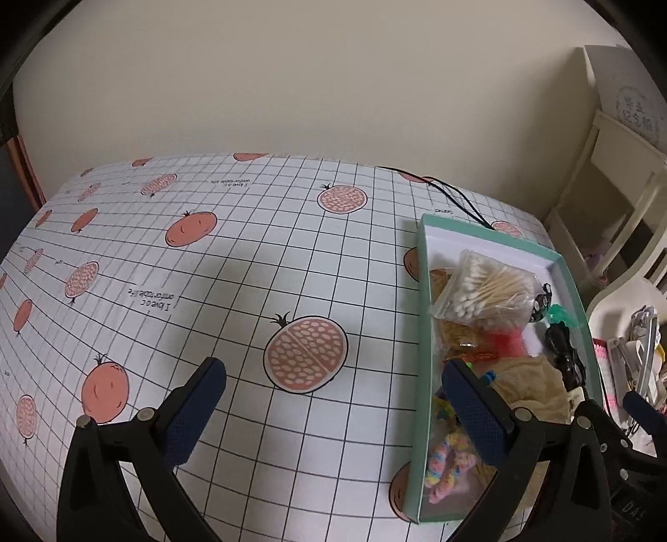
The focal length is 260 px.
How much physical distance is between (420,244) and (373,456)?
0.686 ft

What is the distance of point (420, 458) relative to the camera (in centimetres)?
13.1

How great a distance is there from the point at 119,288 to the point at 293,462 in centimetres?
25.8

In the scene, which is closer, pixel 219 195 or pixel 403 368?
pixel 403 368

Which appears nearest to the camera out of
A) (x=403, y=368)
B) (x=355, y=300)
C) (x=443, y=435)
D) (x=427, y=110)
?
(x=443, y=435)

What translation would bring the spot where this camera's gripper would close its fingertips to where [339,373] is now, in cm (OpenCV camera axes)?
(0.6, 3.2, 6.0)

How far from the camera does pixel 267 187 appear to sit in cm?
33.6

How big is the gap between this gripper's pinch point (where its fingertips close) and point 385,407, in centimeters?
8.2

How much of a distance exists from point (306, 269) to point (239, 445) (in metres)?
0.170

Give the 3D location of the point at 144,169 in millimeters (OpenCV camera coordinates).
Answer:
(-393, -246, 386)

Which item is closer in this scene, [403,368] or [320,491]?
[320,491]

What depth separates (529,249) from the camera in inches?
10.49

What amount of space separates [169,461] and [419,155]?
1.713 feet

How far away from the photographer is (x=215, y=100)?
37.4cm

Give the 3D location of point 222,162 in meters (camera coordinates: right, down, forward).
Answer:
(-0.194, -0.219, 0.383)

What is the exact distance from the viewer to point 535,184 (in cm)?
38.2

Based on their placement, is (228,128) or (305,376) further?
(228,128)

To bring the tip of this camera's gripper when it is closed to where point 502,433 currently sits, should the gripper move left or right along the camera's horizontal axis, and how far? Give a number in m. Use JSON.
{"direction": "right", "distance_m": 0.051}

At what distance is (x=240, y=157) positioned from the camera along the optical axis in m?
0.393

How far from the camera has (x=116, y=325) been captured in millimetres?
191

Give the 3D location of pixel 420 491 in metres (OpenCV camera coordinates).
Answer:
(0.053, 0.125, 0.112)

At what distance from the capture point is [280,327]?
0.210m

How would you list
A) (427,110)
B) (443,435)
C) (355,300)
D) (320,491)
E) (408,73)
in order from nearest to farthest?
(320,491) → (443,435) → (355,300) → (408,73) → (427,110)

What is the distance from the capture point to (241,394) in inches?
6.82

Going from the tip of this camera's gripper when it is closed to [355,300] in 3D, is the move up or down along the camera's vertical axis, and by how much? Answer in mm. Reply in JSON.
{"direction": "up", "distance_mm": 22}

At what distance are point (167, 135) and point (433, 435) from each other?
721 millimetres

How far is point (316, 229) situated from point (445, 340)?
181 millimetres
